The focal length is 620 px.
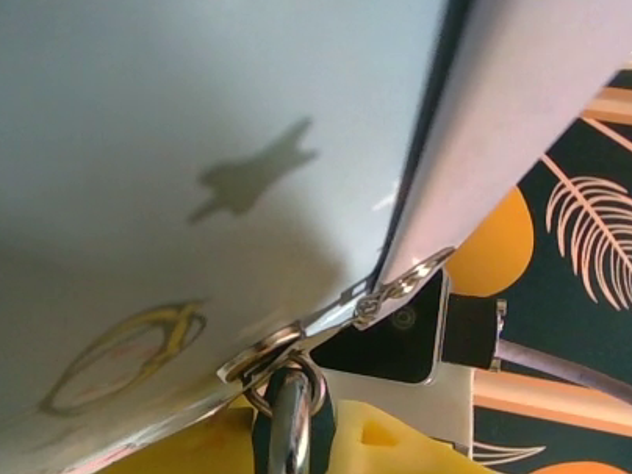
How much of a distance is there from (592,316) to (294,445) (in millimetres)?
715

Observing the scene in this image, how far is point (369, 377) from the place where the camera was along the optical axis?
207 mm

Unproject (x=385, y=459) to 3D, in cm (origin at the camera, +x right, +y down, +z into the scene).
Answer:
(0.8, 2.7, 7.6)

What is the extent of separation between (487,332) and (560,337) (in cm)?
55.6

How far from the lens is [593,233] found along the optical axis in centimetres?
72.5

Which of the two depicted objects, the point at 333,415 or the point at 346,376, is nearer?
the point at 333,415

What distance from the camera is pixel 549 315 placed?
28.15 inches

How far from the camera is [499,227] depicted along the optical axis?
732 mm

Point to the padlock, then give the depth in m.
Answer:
(287, 460), 0.070 m

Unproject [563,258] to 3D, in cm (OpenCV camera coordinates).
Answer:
(28.2, 2.5, 72.3)

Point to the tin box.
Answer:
(96,71)

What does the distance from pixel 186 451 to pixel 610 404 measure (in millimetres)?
722

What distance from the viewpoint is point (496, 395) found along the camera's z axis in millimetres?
706

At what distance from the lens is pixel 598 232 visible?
72.5 cm

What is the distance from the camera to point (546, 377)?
705 mm

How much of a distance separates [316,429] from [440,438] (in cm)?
13.3

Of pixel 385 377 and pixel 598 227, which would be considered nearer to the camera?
pixel 385 377

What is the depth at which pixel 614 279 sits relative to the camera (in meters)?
0.72
